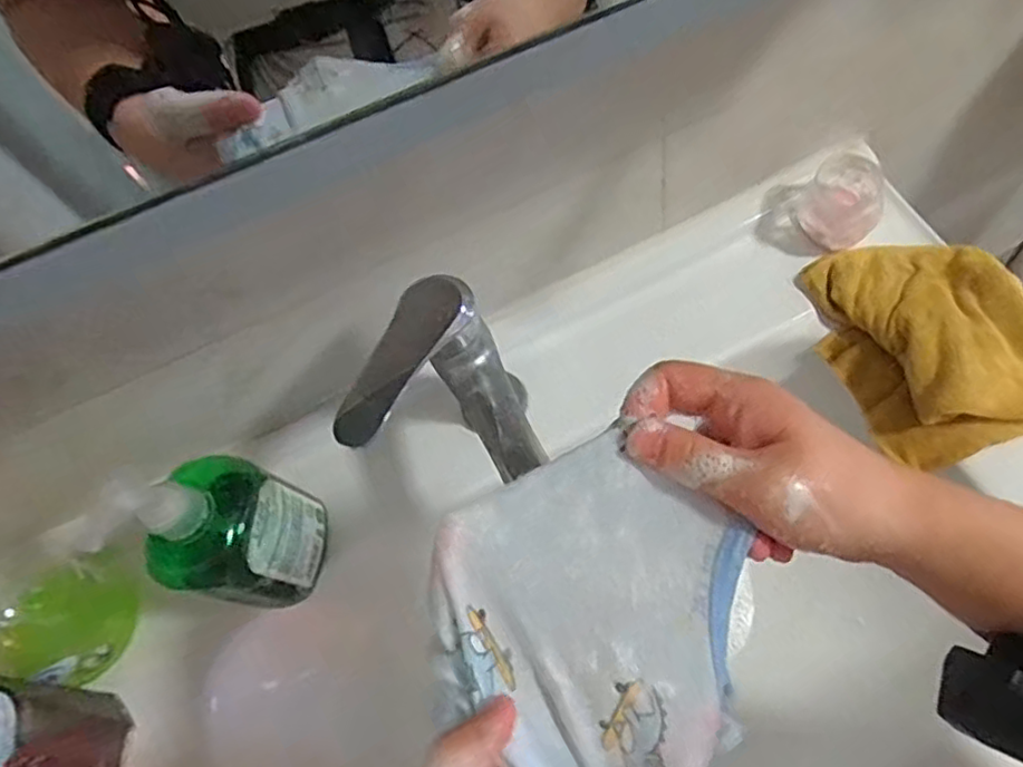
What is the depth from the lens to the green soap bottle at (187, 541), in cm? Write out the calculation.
Opposite edges: (114, 482), (319, 578)
Physical size across the line of sight ≈ 14.2 cm
Size in pixels = √((319 − 114)² + (578 − 482)²) = 226 px
Focal length ≈ 690 px
Distance from the camera = focal length × physical size / size in pixels = 690 × 14.2 / 226 = 43.4 cm
